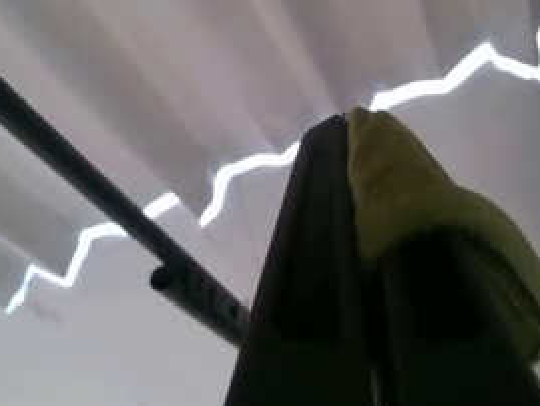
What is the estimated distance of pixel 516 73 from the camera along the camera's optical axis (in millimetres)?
1392

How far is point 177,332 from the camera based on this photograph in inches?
55.91

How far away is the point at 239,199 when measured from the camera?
1533 mm

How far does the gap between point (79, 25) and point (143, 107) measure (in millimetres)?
236

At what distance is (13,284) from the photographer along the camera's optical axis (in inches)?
63.49

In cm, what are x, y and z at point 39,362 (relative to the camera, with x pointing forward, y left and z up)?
(151.3, 51.5, -35.6)

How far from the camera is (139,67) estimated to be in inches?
49.26

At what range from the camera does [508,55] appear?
1.398 metres

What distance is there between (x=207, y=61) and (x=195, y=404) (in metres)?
0.677

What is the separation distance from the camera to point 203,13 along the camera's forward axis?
1173 millimetres

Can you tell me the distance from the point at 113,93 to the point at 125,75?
0.139 ft

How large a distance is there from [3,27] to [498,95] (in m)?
0.987

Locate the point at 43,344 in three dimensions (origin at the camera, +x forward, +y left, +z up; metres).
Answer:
(1.532, 0.514, -0.320)

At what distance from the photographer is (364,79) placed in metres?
1.403

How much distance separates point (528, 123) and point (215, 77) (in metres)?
0.652

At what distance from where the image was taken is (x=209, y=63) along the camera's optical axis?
127.9 cm

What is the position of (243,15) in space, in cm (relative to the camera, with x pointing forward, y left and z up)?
(119.6, 4.7, 34.9)

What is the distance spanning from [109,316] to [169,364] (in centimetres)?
20.6
